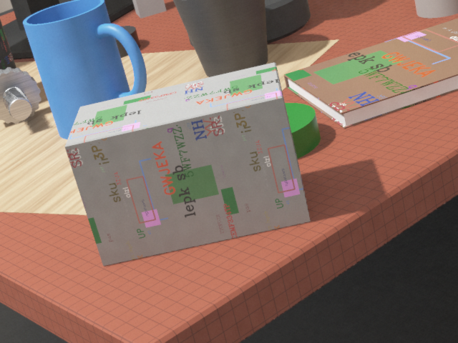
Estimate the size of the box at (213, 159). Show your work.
Real size ~ 12.4 cm
Edges: (79, 190), (292, 142)
Apparent size = sqrt((292 - 79)**2 + (190 - 142)**2) = 218 px
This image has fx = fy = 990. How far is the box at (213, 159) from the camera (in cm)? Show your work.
Distance = focal length * real size / apparent size = 990 * 12.4 / 218 = 56.3 cm
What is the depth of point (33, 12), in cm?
118.0
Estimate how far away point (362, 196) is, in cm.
59.0
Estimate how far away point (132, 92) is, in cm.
78.3
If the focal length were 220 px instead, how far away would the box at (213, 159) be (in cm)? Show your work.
Distance = focal length * real size / apparent size = 220 * 12.4 / 218 = 12.5 cm
